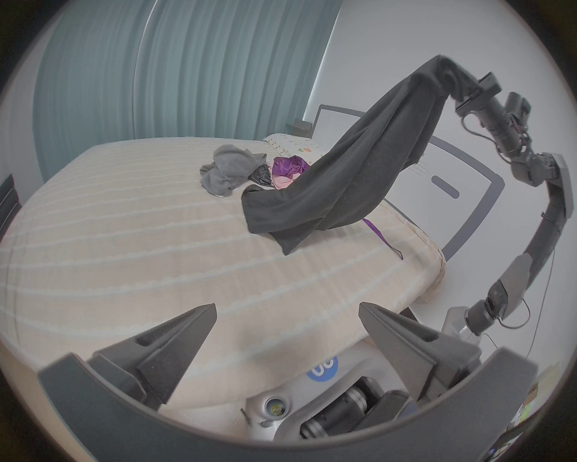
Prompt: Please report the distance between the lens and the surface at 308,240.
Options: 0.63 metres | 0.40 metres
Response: 0.40 metres

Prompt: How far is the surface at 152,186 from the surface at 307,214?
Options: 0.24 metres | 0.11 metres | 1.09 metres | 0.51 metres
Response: 0.51 metres

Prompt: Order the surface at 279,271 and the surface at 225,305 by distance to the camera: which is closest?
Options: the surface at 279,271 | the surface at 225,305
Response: the surface at 225,305

